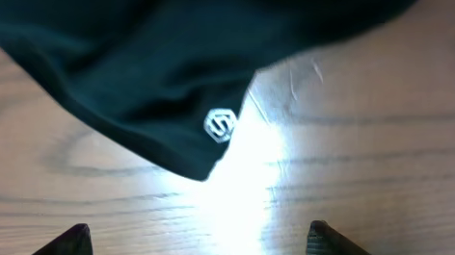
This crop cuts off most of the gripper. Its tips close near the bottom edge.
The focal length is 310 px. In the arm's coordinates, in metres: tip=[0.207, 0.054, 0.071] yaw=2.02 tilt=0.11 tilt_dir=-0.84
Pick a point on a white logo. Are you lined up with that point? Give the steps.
White logo: at (220, 123)
Going straight down, the gripper lands at: (212, 139)
Offset right in the image ≈ 0.003 m
Offset up in the image ≈ 0.009 m
Image right, in the arm's axes = (cos(yaw), sin(yaw)) = (cos(2.02), sin(2.02)) = (-0.434, 0.901)
Image up, in the arm's axes = (-sin(yaw), cos(yaw)) = (-0.901, -0.434)
Move = offset right × image right + offset up × image up = 0.003 × (-0.434, 0.901) + 0.009 × (-0.901, -0.434) = (-0.009, -0.001) m
Goal = tip + move = (0.207, 0.054) + (-0.009, -0.001) = (0.198, 0.053) m
Distance to move = √((-0.009)² + (-0.001)²) = 0.009 m
Lined up (within 0.02 m)? 0.009 < 0.02, so yes
